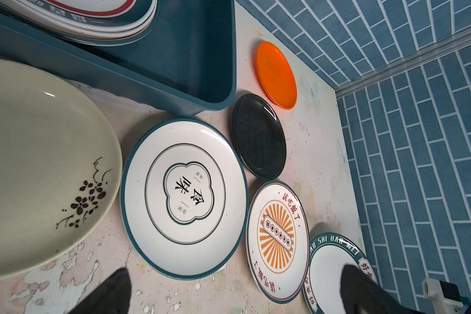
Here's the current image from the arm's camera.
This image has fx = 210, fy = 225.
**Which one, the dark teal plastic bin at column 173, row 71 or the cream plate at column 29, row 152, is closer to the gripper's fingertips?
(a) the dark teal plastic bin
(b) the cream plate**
(b) the cream plate

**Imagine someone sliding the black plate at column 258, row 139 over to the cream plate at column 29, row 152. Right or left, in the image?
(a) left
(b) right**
(a) left

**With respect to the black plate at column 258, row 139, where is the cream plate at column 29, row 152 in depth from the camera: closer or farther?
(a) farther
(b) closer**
(b) closer

